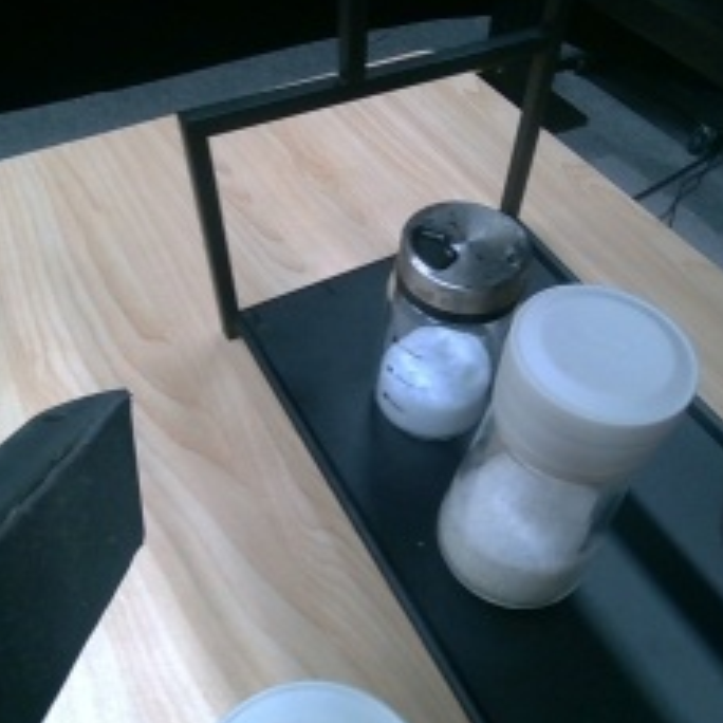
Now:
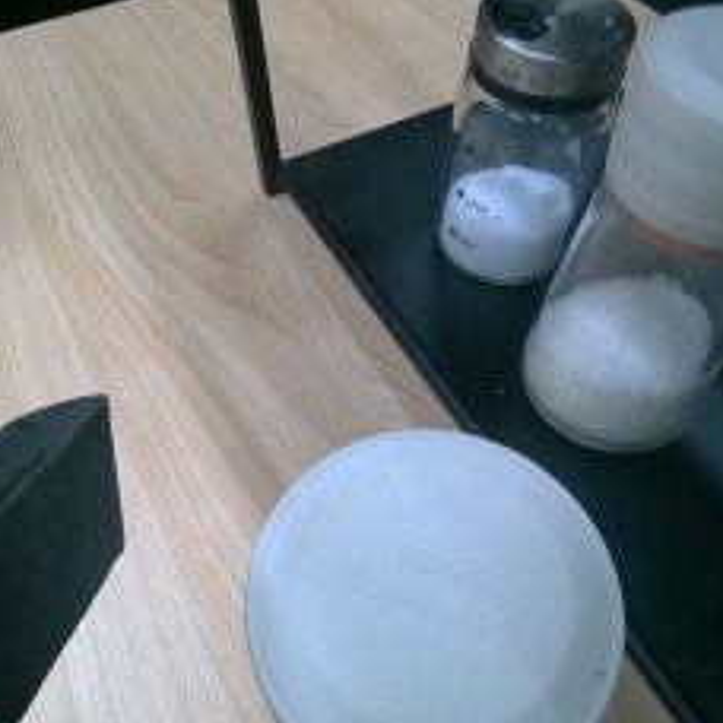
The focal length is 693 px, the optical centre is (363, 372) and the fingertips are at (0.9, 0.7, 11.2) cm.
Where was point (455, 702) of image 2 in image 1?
out of view
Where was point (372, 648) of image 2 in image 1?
out of view
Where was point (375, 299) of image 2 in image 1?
[316, 452]
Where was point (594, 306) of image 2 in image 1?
[496, 484]
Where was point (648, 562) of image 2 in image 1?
[537, 712]
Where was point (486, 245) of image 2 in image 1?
[414, 411]
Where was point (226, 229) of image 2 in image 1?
[188, 372]
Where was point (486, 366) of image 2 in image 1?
[409, 518]
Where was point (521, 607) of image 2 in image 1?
out of view
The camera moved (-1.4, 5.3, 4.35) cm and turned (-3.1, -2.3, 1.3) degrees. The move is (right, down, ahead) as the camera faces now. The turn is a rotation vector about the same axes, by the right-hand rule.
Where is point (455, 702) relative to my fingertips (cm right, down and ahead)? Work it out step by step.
Same point in image 1: out of view, so can't triangulate
Estimated depth ≈ 9.4 cm
Right of the camera = (x - centre x) * depth / focal length = (455 - 363) * 9.4 / 693 = 1.2 cm
Down from the camera = (y - centre y) * depth / focal length = (702 - 372) * 9.4 / 693 = 4.5 cm
From the fingertips = (right, down, depth) - fingertips = (1.2, 4.5, 9.4) - (0.9, 0.7, 11.2) = (0.3, 3.8, -1.8) cm
Between the fingers? no
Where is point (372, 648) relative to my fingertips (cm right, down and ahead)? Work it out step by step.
Same point in image 1: out of view, so can't triangulate
Estimated depth ≈ 9.8 cm
Right of the camera = (x - centre x) * depth / focal length = (372 - 363) * 9.8 / 693 = 0.1 cm
Down from the camera = (y - centre y) * depth / focal length = (648 - 372) * 9.8 / 693 = 3.9 cm
From the fingertips = (right, down, depth) - fingertips = (0.1, 3.9, 9.8) - (0.9, 0.7, 11.2) = (-0.8, 3.2, -1.4) cm
Between the fingers? no
